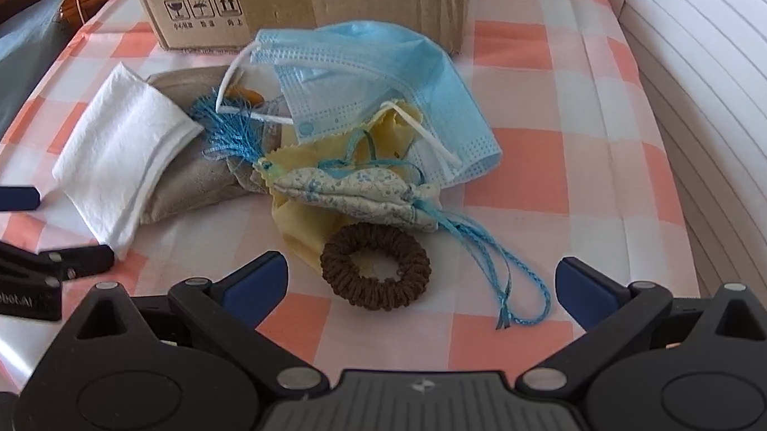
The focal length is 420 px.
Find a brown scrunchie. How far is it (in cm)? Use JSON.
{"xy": [373, 294], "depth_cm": 16.8}
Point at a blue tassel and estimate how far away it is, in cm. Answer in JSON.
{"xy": [233, 135], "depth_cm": 20.8}
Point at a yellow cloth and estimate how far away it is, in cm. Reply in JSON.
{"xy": [304, 226], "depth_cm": 19.0}
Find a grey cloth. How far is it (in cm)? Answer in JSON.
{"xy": [193, 183], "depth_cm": 20.0}
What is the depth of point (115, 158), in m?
0.20
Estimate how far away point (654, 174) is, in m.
0.22
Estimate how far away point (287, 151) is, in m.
0.20
